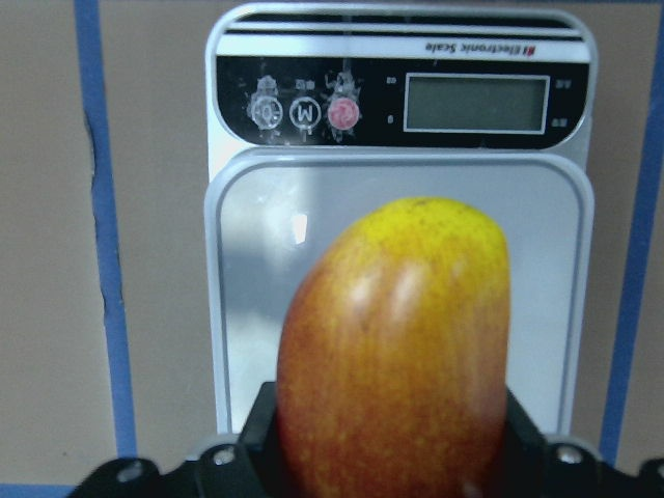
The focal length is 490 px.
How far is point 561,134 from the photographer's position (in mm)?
183

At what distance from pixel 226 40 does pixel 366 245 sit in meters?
0.104

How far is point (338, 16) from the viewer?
173 millimetres

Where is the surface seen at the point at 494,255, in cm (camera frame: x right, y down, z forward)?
(3.9, 0.2, 12.2)

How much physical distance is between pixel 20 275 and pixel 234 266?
0.113m

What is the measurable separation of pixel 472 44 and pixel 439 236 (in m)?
0.094

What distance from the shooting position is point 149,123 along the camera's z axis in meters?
0.206

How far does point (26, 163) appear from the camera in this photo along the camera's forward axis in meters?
0.209

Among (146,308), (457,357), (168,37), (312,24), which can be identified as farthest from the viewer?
(146,308)

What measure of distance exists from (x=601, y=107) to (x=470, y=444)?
165mm

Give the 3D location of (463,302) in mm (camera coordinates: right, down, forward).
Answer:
(29, 13, 114)

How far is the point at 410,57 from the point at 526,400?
0.490 ft

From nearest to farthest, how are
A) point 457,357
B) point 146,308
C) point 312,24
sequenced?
point 457,357 < point 312,24 < point 146,308

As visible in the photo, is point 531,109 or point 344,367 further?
point 531,109

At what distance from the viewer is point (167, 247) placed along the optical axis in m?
0.220

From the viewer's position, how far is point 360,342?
0.112 m

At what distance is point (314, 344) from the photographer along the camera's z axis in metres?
0.119

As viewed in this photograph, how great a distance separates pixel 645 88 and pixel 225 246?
0.189 meters

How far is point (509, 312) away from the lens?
128 mm

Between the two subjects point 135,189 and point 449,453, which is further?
point 135,189

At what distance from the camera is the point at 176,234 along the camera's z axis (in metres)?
0.219

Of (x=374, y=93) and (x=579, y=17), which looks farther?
(x=579, y=17)

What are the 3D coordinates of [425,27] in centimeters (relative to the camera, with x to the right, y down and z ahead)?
(3.1, -7.9, 17.4)
